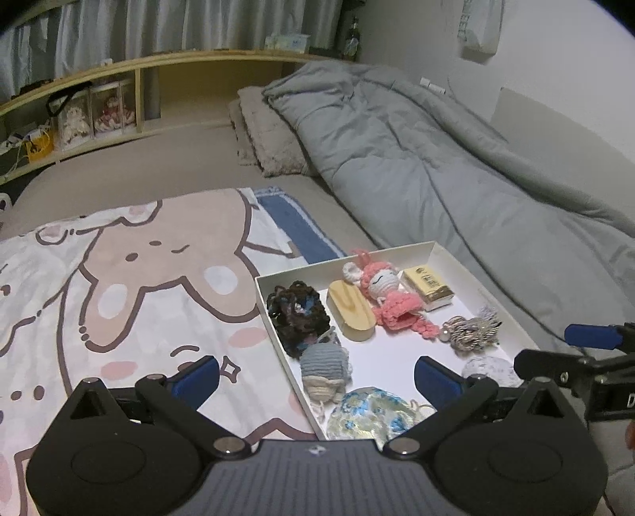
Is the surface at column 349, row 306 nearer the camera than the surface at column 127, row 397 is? Nope
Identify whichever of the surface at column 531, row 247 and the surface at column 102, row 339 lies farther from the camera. surface at column 531, row 247
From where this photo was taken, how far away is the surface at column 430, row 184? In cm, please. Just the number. 53.6
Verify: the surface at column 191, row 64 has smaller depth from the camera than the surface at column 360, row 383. Nope
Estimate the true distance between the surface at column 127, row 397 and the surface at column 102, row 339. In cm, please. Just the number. 31.0
